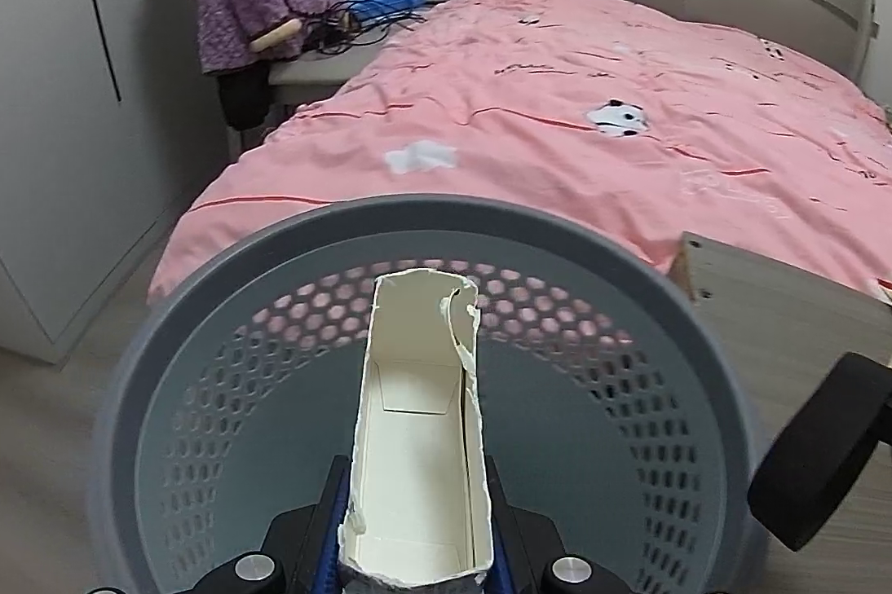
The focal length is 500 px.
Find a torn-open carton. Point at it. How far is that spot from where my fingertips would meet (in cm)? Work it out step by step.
Where the fingertips would meet: pixel (410, 490), depth ≈ 13.1 cm
Torn-open carton: pixel (421, 432), depth ≈ 10.5 cm
Forward = object depth - fingertip depth = 10.5 - 13.1 = -2.6 cm
Right of the fingertips ≈ 0.2 cm
Down from the fingertips ≈ -2.0 cm
Distance = sqrt(forward^2 + right^2 + down^2) = sqrt((-2.6)^2 + 0.2^2 + (-2.0)^2) = 3.3 cm
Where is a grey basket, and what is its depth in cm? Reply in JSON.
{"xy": [695, 334], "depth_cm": 19.4}
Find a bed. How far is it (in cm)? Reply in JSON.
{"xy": [613, 130], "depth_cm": 53.6}
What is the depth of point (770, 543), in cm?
15.7
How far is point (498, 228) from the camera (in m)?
0.26
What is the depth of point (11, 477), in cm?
83.5
